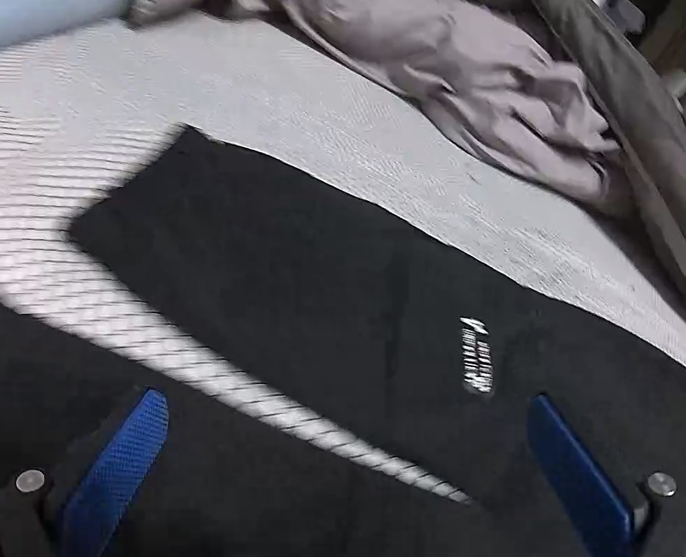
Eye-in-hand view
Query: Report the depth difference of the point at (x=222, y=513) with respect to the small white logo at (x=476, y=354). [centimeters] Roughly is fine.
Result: -14
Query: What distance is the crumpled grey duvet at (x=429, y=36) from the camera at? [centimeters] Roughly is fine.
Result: 62
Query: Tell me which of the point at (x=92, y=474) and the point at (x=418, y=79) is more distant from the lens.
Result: point at (x=418, y=79)
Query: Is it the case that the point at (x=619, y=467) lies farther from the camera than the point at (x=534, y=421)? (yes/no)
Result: no
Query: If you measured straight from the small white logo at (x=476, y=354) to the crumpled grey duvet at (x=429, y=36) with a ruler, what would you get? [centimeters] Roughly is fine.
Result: 55
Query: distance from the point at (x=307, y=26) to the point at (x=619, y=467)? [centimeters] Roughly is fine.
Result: 70
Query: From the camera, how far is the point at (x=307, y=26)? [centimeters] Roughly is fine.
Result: 60
